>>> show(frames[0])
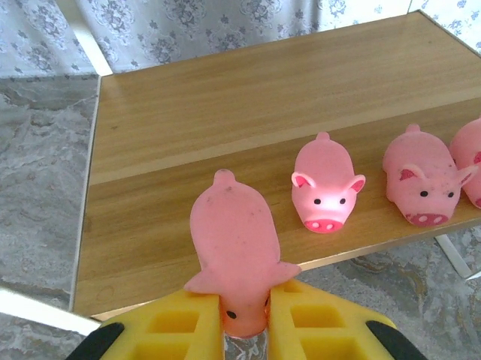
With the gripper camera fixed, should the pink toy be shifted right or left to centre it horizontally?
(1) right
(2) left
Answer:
2
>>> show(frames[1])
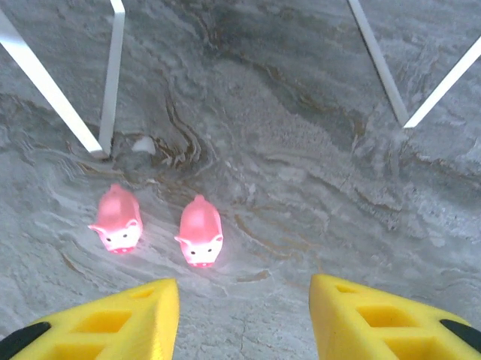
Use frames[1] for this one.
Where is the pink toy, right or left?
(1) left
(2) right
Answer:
1
